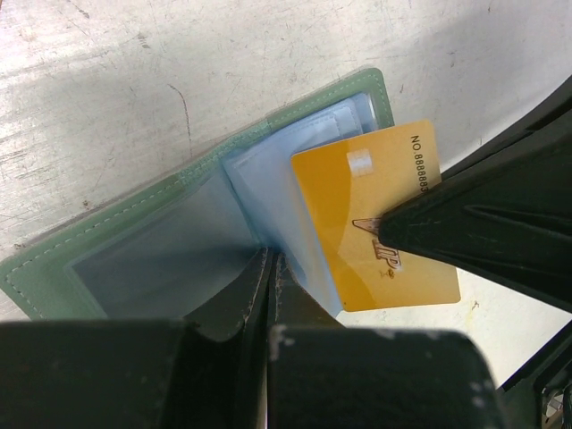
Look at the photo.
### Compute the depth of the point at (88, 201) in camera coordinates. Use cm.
11.6 centimeters.

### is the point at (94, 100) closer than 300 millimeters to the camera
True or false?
True.

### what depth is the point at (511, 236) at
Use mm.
119 millimeters.

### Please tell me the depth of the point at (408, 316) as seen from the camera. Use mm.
212 millimeters.

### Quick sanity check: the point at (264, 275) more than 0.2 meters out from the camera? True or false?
False.

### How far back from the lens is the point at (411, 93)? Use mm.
170 millimeters.

